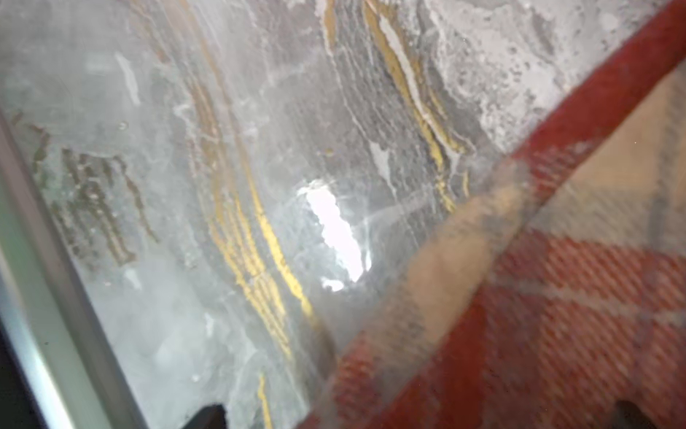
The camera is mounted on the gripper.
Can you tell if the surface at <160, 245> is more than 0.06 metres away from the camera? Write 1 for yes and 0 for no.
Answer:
1
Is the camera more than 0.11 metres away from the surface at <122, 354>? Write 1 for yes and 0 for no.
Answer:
1
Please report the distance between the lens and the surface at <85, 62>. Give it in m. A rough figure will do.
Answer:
approx. 0.14 metres
